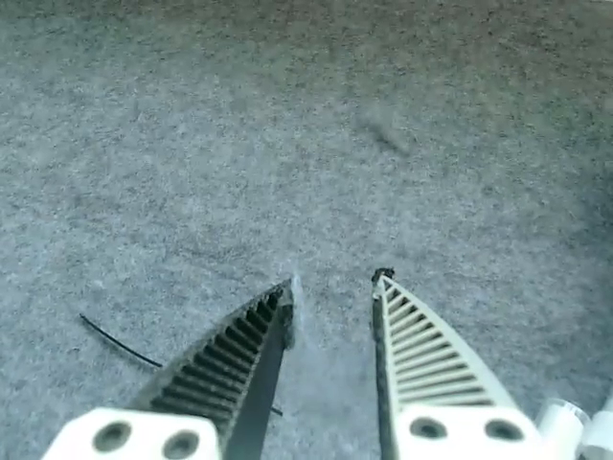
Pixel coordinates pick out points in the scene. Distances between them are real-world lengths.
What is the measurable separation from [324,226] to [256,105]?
0.101 meters

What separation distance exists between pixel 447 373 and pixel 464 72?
0.825ft

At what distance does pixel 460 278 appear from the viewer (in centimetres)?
21.5

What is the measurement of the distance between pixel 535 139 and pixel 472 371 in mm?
214

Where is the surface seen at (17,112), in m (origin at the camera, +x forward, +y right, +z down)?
(0.282, -0.188, -0.076)

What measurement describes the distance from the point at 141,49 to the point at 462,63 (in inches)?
8.85

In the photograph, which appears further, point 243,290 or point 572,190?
point 572,190

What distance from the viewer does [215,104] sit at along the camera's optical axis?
11.08 inches

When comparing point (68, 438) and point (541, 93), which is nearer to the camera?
point (68, 438)

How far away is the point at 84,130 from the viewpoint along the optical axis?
0.272m

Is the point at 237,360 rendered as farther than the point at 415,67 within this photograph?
No

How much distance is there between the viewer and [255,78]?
0.293 meters

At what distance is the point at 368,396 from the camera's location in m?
0.188

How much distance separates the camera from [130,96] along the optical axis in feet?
0.943

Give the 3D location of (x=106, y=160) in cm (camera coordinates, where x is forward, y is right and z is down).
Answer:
(26.0, -11.9, -4.1)

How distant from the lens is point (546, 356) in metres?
0.195

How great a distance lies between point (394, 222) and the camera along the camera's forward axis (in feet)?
0.762
